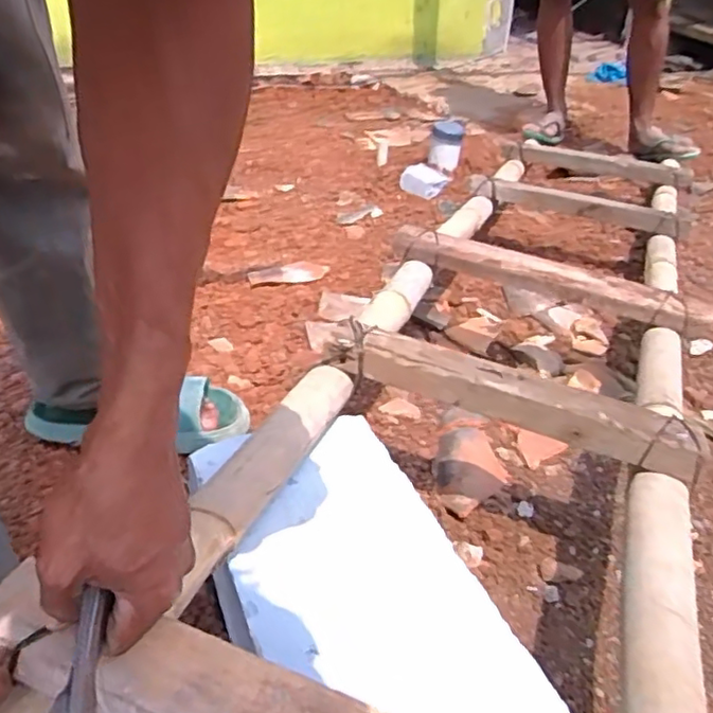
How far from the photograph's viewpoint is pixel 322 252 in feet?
4.765

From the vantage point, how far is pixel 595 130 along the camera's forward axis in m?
2.370

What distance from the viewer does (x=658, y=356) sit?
0.850 metres

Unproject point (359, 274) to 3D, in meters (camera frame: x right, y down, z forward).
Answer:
(0.007, -0.170, 1.384)

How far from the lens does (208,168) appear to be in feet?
1.014

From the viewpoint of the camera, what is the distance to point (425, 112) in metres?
2.426

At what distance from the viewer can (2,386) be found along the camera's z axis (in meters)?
0.988

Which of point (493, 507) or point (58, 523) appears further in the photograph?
point (493, 507)

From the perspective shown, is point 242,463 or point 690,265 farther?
point 690,265

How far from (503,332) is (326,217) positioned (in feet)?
1.867

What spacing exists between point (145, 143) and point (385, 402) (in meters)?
0.801

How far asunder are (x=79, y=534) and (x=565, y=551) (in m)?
0.643

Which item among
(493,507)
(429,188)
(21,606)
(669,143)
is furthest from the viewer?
(669,143)

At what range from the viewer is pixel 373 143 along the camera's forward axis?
2.090 metres

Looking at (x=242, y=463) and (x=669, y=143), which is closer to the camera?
(x=242, y=463)

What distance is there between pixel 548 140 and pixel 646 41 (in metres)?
0.391

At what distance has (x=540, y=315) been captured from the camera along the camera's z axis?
49.54 inches

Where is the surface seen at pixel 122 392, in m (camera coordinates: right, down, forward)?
(-0.112, 0.017, 0.316)

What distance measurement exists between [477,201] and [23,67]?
102.5 cm

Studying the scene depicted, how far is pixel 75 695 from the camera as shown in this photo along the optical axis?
1.005ft

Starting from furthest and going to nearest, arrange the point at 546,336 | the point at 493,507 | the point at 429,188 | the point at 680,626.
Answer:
the point at 429,188
the point at 546,336
the point at 493,507
the point at 680,626

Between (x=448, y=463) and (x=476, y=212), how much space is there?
0.638m

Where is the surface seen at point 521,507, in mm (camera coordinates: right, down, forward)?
(215, 197, 851)
